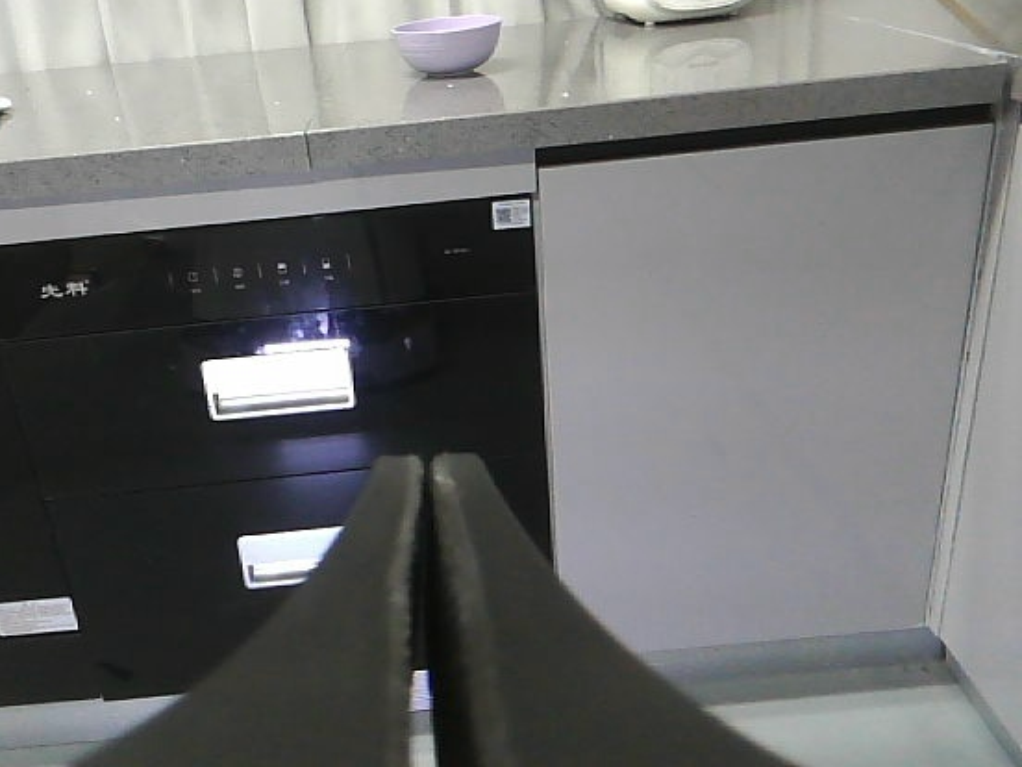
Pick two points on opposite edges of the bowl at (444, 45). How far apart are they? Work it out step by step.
Actual span: about 11.5 cm
Edge pixels: (397, 45), (495, 45)
Apparent span = 495 - 397 = 98 px
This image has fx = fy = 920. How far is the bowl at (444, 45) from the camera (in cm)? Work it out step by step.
Distance from the camera = focal length * actual span / apparent span = 920 * 11.5 / 98 = 108.0 cm
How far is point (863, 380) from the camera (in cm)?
103.3
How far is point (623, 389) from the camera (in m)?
1.038
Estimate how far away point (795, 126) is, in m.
0.916
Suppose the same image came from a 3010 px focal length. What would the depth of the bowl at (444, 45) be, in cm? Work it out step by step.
Distance from the camera = focal length * actual span / apparent span = 3010 * 11.5 / 98 = 353.2 cm
